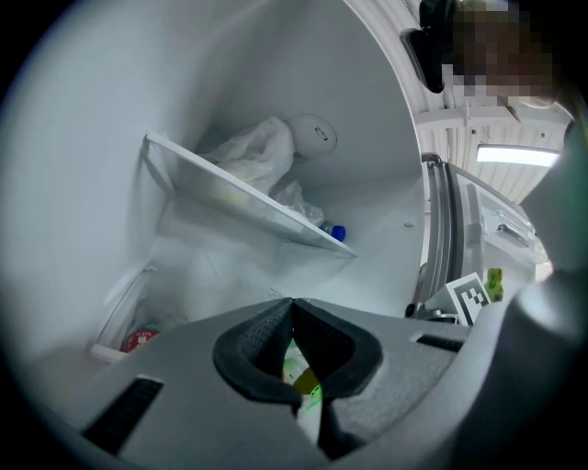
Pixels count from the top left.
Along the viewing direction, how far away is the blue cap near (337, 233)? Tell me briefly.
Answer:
Roughly 33.0cm.
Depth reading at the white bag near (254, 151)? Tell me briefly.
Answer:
It's roughly 23.7cm from the lens.
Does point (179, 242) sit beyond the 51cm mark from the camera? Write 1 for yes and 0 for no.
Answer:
0
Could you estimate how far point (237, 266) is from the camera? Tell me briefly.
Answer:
41.6cm from the camera.
